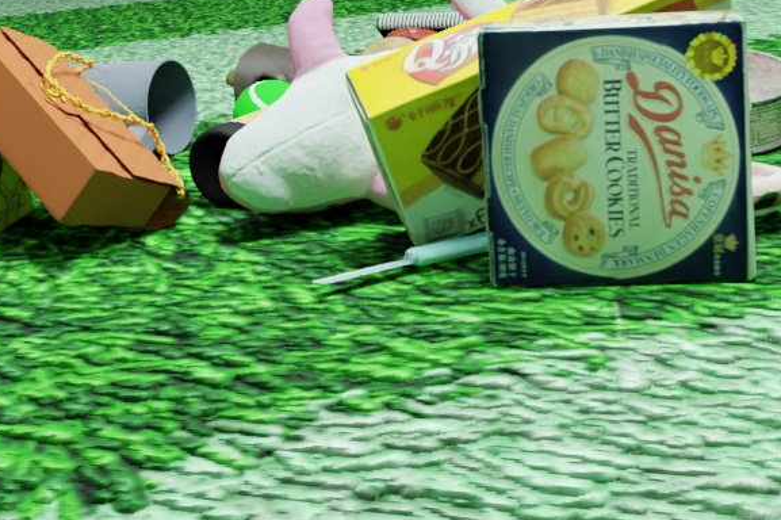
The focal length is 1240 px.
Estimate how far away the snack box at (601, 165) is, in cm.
68.3
